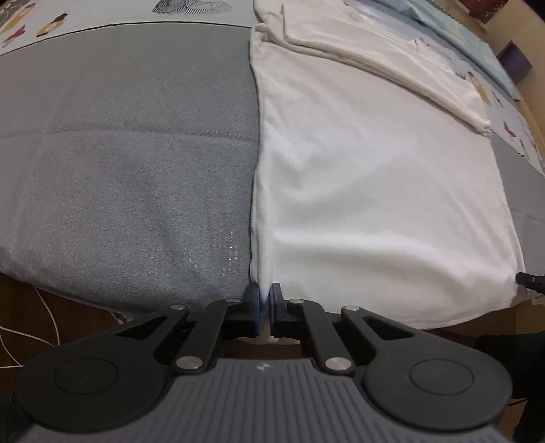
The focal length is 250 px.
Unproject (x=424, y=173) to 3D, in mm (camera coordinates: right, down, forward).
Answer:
(181, -63, 244)

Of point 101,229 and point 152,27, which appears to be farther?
point 152,27

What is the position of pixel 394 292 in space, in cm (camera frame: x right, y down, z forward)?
(10.4, 5.1, 18.3)

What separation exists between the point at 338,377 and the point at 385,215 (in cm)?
18.7

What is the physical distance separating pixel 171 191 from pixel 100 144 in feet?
0.277

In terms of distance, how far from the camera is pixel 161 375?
2.07 inches

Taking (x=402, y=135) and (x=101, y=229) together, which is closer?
(x=101, y=229)

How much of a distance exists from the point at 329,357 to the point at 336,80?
11.62 inches

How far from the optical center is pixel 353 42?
0.284 m

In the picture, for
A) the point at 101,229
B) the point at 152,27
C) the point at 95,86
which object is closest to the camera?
the point at 101,229

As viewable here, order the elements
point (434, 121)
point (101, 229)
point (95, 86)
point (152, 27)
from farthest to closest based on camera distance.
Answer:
point (434, 121) > point (152, 27) > point (95, 86) > point (101, 229)

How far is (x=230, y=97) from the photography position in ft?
0.711

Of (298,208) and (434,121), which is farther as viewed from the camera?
(434,121)

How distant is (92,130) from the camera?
0.586 ft

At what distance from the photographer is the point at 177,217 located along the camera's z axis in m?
0.177

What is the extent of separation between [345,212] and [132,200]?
0.552ft

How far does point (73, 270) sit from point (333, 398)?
18.9 centimetres

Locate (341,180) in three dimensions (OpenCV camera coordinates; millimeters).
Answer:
(65, -42, 210)

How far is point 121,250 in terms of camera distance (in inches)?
6.37

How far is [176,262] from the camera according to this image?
16.8 cm

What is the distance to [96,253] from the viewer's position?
15.7 cm

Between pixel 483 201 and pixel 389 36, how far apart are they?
36.3 centimetres

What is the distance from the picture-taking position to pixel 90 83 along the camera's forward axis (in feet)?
0.621
